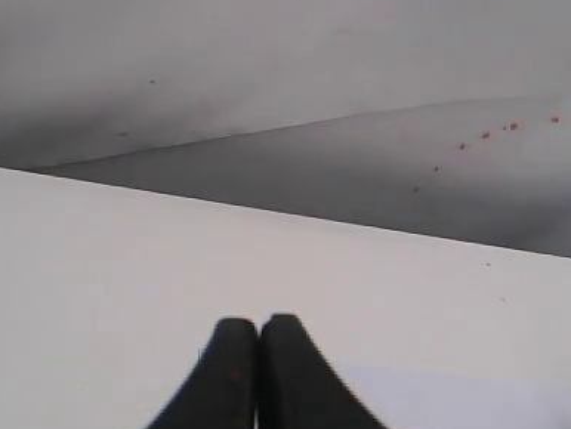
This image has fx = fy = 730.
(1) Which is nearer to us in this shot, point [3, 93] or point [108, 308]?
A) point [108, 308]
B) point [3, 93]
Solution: A
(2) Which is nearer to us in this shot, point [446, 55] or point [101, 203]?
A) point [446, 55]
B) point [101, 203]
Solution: B
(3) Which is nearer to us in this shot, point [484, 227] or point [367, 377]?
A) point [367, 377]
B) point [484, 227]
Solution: A
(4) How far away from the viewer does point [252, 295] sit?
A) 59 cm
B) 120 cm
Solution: A
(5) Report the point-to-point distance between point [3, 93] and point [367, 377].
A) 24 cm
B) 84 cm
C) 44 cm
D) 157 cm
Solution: C
